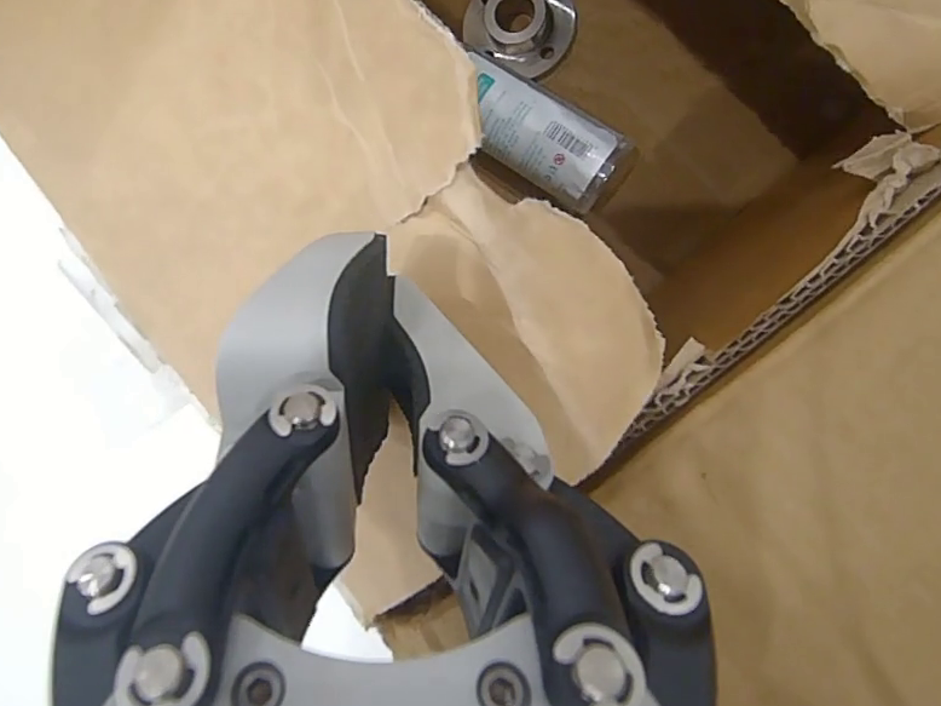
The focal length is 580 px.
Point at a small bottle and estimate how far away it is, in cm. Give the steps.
Position in the image: (558, 147)
Opposite edges: (514, 171), (557, 97)
Apparent size = √((557 - 514)² + (171 - 97)²) = 86 px
Actual size ≈ 3.7 cm
Depth = focal length · actual size / apparent size = 580 · 3.7 / 86 = 25.0 cm
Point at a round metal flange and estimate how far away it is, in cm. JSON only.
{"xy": [520, 18], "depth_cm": 28.8}
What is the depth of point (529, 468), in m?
0.088
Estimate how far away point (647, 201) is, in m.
0.277
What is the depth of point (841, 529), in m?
0.115
